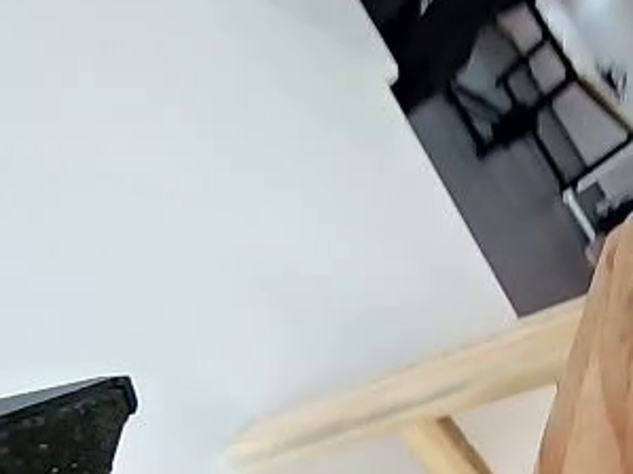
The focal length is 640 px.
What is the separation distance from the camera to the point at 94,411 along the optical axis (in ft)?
0.30

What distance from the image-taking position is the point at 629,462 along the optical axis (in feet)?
0.29

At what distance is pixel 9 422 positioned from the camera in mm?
73

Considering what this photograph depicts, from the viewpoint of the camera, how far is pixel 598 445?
0.10m
